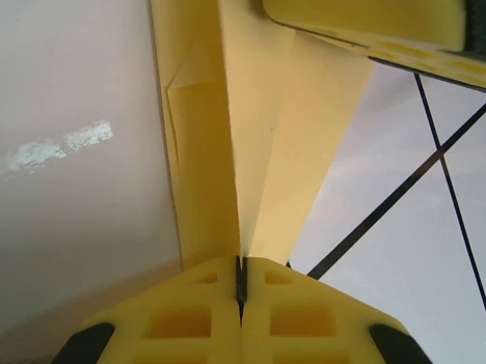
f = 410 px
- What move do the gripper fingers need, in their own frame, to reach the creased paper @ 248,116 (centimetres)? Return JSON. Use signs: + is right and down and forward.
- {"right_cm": 0.1, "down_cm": -3.3, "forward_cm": 1.7}
